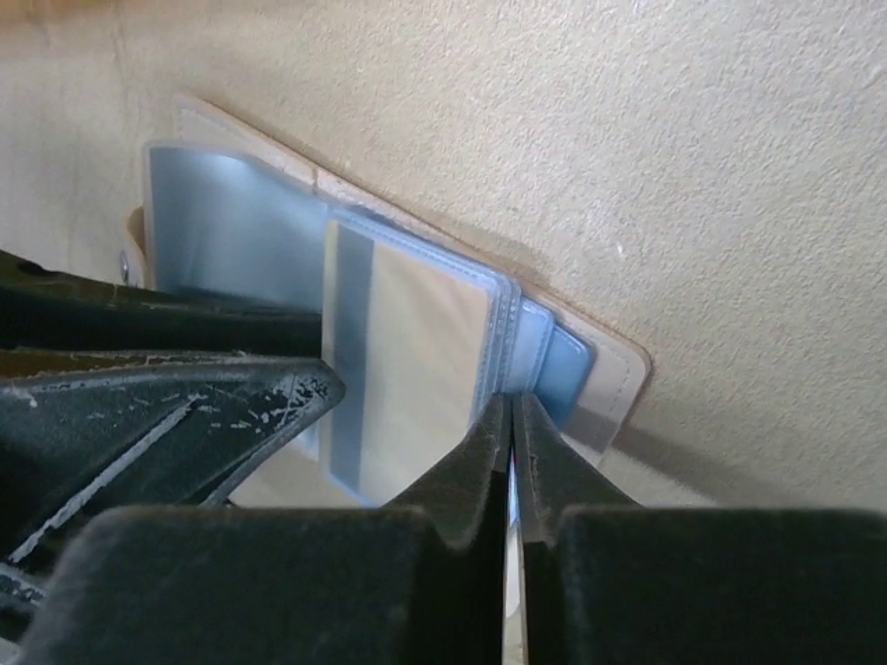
The lateral shift required before the jaws line up with the credit card at pixel (x=422, y=360) is 1.0 inches to the left.
Ignoring sideways offset, the credit card at pixel (x=422, y=360) is ahead of the fingertips along the gripper's axis by 0.6 inches.
